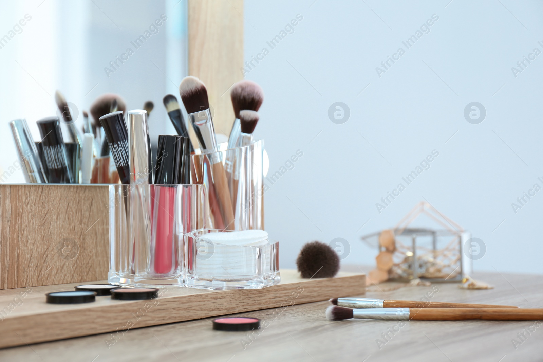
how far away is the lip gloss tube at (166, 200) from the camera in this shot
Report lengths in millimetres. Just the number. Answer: 567
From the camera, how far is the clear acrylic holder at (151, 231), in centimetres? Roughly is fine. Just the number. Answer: 56
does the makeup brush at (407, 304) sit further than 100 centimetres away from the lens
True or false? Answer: false
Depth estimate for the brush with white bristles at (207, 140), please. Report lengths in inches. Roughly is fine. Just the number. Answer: 24
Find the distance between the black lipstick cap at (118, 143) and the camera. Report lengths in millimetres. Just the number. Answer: 569
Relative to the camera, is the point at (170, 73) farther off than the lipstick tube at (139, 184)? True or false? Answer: true
